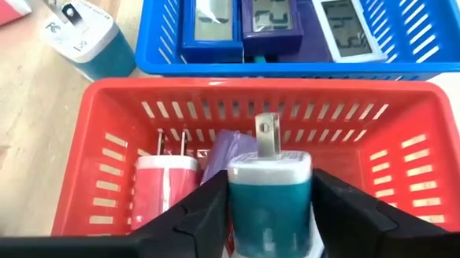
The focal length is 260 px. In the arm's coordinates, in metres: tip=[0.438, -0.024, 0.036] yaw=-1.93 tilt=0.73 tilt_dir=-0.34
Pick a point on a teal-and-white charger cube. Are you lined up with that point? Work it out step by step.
Teal-and-white charger cube: pixel (269, 200)
Where the gripper would land if lowered straight down: (275, 182)
Gap right in the picture ≈ -0.004 m
Gap up in the picture ≈ -0.010 m
Picture right, in the arm's axes = (cos(yaw), sin(yaw)) = (cos(-1.93), sin(-1.93)) = (-0.352, -0.936)
Picture up, in the arm's axes = (-sin(yaw), cos(yaw)) = (0.936, -0.352)
Move = gap right × picture right + gap up × picture up = -0.004 × (-0.352, -0.936) + (-0.010) × (0.936, -0.352) = (-0.008, 0.007) m
Goal = tip + move = (0.438, -0.024) + (-0.008, 0.007) = (0.430, -0.017) m
Length of the move = √((-0.008)² + 0.007²) = 0.011 m
Lined up (within 0.02 m)? 0.011 < 0.02, so yes
